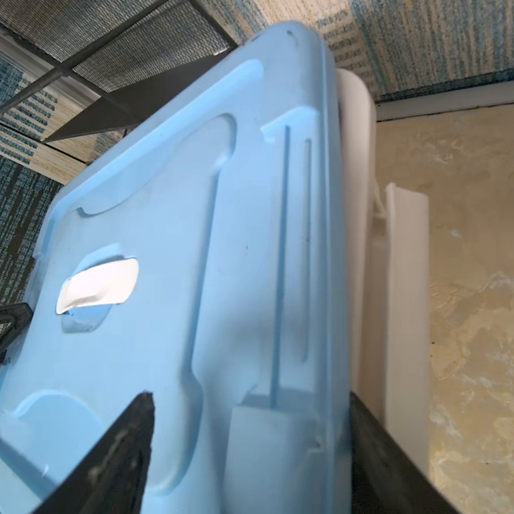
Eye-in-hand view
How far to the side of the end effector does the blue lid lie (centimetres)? For the blue lid: 1.4 centimeters left.
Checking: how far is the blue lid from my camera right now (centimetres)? 14.3 centimeters or so.
